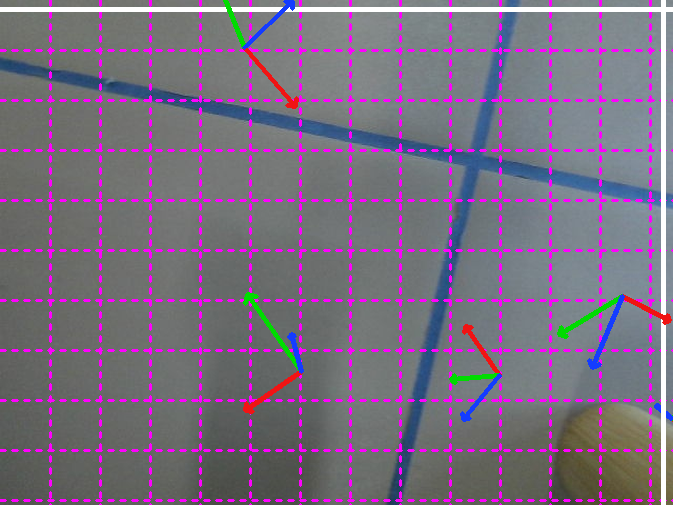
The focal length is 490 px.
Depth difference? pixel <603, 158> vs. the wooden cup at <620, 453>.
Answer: Roughly 6.7 cm.
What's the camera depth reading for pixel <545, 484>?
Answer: Roughly 34.5 cm.
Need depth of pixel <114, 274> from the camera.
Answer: Roughly 37.1 cm.
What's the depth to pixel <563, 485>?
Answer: Roughly 34.5 cm.
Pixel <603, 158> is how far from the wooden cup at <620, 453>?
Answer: Roughly 19.9 cm.
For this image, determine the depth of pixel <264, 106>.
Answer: Roughly 36.7 cm.
